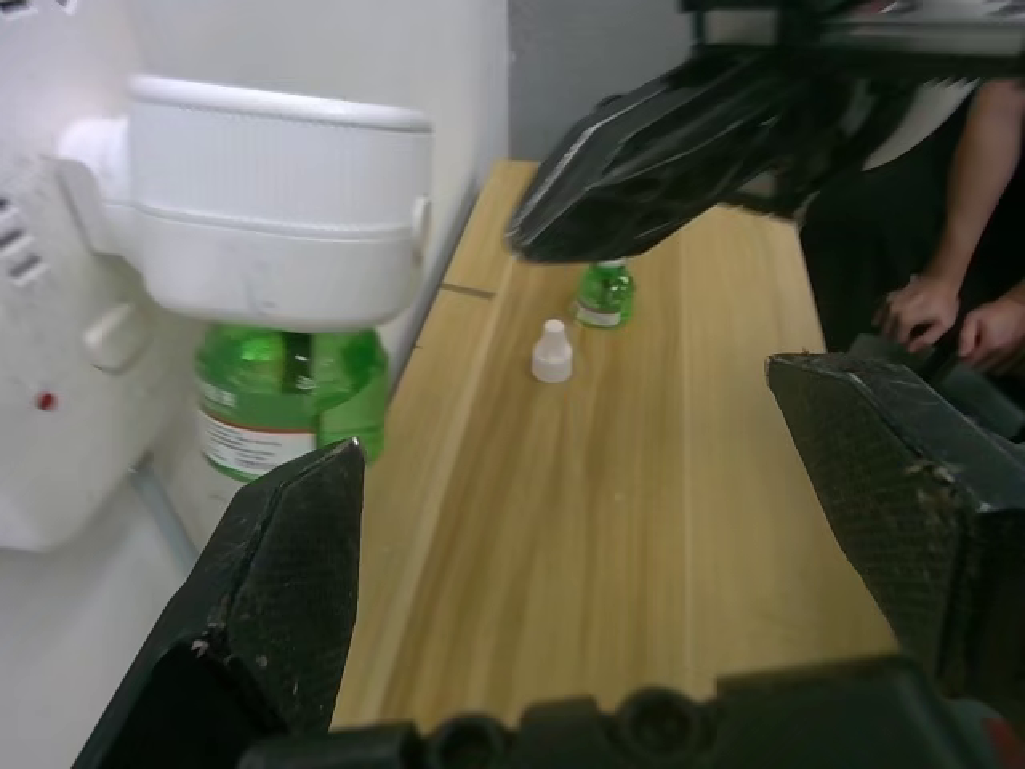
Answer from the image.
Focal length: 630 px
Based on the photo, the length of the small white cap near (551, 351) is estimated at 4 centimeters.
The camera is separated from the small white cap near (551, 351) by 41 centimeters.
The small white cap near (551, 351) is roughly 3 centimeters across.
